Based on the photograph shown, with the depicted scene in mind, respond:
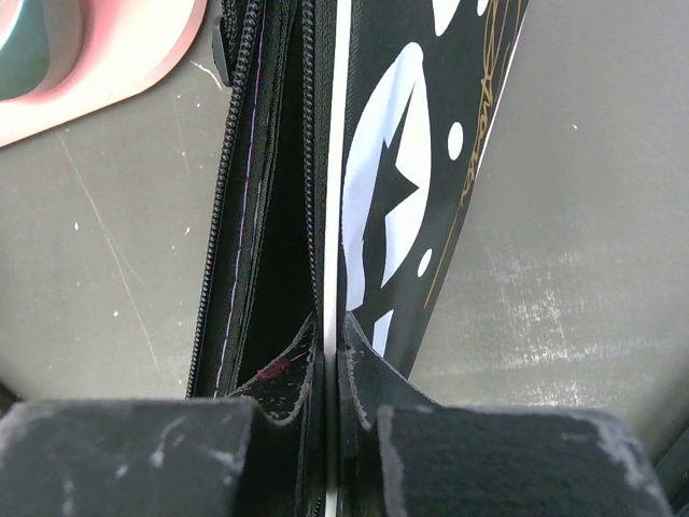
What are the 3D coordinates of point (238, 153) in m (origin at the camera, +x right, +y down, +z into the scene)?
(-0.028, -0.029, 0.111)

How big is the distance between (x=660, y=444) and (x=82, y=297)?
458 mm

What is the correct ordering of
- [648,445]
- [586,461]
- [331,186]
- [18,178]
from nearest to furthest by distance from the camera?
[586,461] < [331,186] < [648,445] < [18,178]

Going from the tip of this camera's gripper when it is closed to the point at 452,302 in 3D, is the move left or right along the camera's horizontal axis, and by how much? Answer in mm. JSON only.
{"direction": "right", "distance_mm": 81}

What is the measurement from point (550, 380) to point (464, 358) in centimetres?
5.9

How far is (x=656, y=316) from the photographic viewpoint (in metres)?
0.274

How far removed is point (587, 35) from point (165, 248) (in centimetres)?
35.6

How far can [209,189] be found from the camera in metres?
0.348

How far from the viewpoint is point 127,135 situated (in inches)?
14.46

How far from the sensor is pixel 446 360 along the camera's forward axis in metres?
0.301

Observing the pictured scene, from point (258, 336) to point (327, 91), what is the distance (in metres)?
0.074

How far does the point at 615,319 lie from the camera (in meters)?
0.279

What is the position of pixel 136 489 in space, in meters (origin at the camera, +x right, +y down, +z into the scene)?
(-0.015, 0.016, 0.030)

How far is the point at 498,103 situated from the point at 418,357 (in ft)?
0.625

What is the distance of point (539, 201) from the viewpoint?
0.956ft

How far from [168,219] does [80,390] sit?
172 mm

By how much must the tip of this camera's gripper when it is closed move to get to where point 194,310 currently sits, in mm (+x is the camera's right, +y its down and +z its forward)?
(-120, 20, 197)

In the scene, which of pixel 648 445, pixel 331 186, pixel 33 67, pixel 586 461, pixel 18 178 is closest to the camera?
pixel 586 461

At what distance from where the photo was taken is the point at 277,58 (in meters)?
0.106

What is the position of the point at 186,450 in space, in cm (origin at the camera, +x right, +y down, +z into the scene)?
(-1.2, 1.4, 3.2)

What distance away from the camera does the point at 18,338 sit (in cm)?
38.5

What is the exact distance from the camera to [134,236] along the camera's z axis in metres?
0.362

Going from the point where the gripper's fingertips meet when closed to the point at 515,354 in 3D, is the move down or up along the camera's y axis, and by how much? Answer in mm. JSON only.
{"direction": "down", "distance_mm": 44}

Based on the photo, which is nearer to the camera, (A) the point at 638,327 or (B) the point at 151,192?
(A) the point at 638,327

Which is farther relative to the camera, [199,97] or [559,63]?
[199,97]

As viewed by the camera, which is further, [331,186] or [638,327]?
[638,327]

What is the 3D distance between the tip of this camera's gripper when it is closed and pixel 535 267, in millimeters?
197
